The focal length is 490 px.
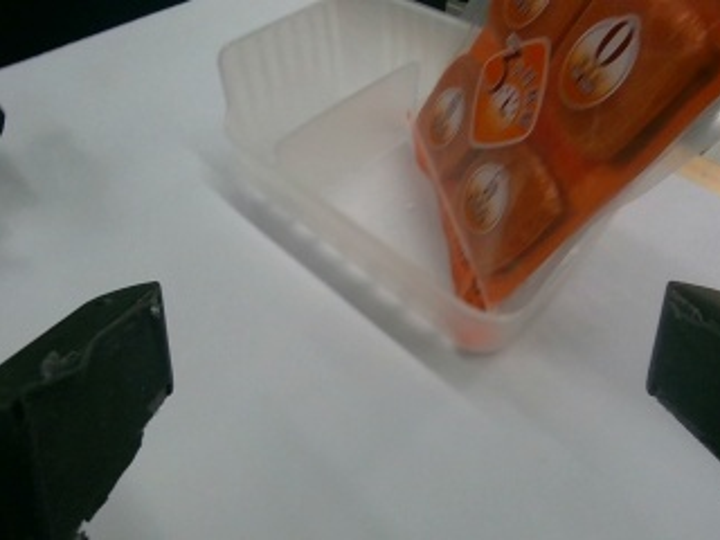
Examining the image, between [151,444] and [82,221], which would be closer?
[151,444]

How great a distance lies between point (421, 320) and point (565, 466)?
104mm

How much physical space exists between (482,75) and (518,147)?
0.053 meters

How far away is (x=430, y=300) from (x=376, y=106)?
5.77 inches

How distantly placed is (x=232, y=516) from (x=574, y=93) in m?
0.246

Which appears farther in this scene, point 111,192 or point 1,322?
point 111,192

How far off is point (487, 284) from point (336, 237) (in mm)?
96

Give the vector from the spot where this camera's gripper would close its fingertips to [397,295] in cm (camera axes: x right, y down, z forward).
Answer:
(1.2, 0.9, 18.0)

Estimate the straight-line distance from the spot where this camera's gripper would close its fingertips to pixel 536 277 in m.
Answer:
0.147

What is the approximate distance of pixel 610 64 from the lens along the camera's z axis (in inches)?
7.72

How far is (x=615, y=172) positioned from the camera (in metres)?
0.200

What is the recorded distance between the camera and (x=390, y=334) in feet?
0.919

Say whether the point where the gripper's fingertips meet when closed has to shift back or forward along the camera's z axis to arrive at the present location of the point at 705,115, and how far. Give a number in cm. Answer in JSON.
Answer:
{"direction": "forward", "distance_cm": 6.1}

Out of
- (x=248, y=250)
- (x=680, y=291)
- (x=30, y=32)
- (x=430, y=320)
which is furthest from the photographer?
(x=30, y=32)

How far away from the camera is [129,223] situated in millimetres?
336

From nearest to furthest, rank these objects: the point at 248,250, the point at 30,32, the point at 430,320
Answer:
1. the point at 430,320
2. the point at 248,250
3. the point at 30,32

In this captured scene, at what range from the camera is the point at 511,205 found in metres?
0.242

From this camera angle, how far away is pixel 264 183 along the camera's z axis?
1.077ft

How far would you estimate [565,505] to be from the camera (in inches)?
8.86

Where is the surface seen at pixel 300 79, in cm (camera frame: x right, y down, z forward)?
(-4.2, -13.5, 34.7)

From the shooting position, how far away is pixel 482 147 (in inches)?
10.31

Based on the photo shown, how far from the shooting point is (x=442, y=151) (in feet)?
0.967

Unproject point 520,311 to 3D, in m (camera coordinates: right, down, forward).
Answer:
(0.079, 0.020, 0.240)

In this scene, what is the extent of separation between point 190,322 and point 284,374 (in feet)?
0.221

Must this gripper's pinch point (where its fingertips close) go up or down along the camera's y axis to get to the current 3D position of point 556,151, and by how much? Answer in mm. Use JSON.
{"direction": "up", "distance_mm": 60}

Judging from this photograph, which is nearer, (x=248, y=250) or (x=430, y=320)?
(x=430, y=320)

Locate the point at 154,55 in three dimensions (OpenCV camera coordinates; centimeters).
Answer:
(-19.4, -20.3, 46.1)
